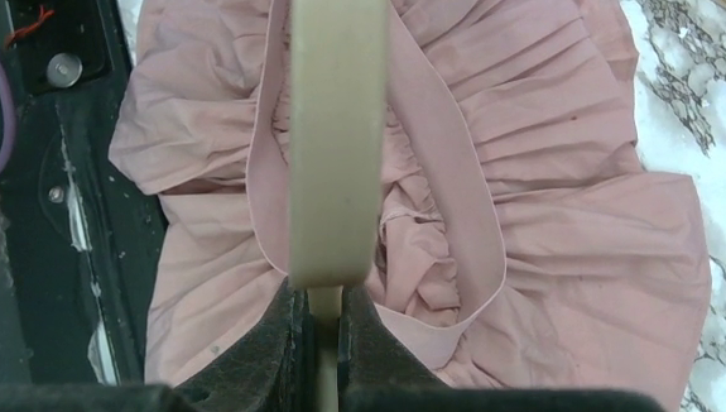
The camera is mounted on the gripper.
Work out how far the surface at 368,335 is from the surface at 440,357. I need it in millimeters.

186 mm.

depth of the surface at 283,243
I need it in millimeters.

286 mm.

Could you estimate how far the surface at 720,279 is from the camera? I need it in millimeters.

365 mm.

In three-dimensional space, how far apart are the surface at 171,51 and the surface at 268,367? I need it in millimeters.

363 mm.

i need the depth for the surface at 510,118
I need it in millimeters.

348 mm.

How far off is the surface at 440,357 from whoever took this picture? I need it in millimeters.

272 mm.

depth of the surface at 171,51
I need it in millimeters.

396 mm.

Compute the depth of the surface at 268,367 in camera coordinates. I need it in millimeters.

83 mm.

